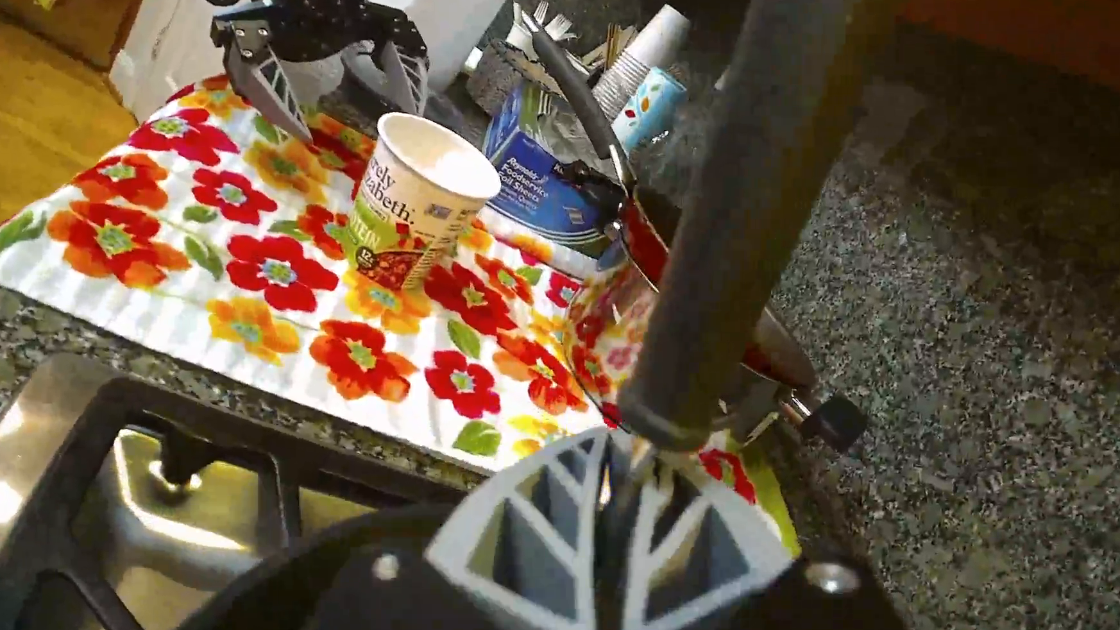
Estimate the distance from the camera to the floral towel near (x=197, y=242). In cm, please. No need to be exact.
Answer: 33 centimetres.
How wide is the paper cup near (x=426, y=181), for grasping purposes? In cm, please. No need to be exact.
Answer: 8 centimetres.
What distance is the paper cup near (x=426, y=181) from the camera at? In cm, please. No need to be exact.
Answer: 38 centimetres.
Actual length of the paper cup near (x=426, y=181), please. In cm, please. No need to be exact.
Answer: 12 centimetres.
